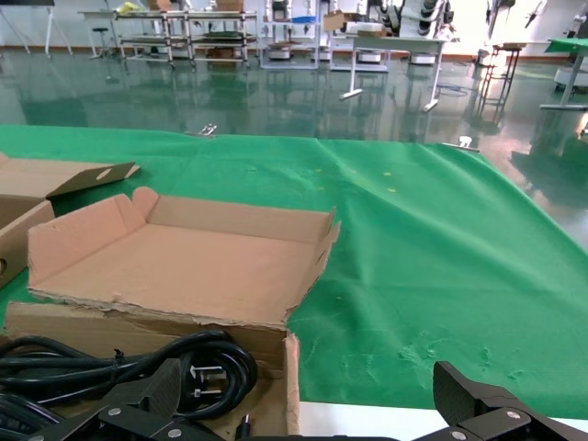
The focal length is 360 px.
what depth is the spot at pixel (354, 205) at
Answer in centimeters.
50.0 cm
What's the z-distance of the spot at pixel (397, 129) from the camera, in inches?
109.3 in
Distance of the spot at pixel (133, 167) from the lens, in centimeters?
55.9 cm
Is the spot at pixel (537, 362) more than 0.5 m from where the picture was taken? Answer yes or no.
No
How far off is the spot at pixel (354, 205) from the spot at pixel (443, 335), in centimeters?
23.1 cm
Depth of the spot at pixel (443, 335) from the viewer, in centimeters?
30.9 cm
